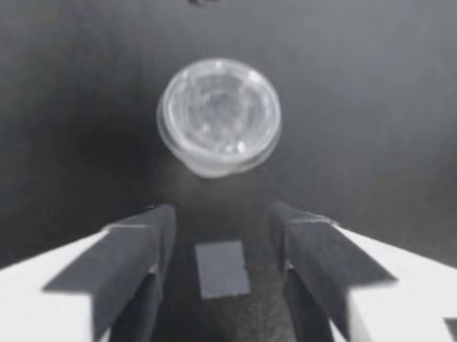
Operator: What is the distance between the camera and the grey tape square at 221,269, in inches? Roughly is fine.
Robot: about 8 in
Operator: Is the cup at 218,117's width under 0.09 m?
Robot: yep
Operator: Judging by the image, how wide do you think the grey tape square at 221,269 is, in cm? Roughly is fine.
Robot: about 2 cm
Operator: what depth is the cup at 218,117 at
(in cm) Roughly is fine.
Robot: about 22 cm
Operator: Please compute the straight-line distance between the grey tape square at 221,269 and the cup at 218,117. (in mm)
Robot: about 62 mm
